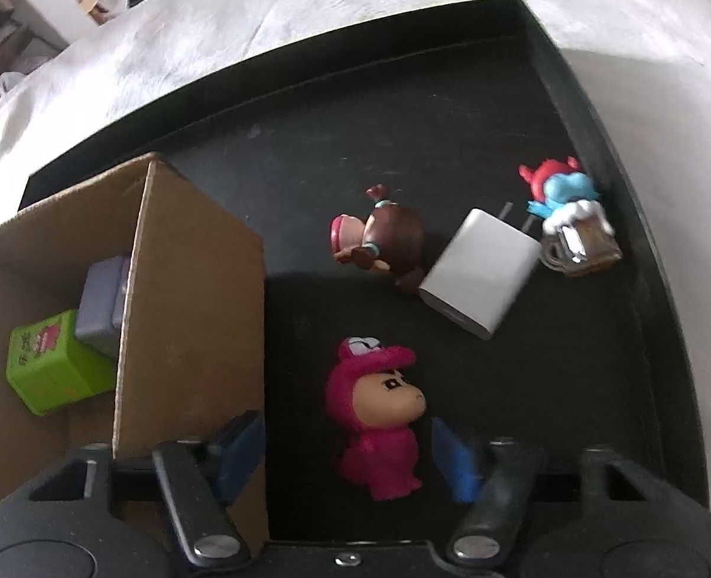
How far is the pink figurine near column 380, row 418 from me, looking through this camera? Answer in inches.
About 5.1 in.
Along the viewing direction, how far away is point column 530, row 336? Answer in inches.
It's roughly 5.5 in from the lens.
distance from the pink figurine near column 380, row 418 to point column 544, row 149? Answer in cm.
Around 14.8 cm, point to point.
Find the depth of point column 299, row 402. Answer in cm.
15.7 cm or so.
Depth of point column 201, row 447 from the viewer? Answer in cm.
About 9.1 cm from the camera.
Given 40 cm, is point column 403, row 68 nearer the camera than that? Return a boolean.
True
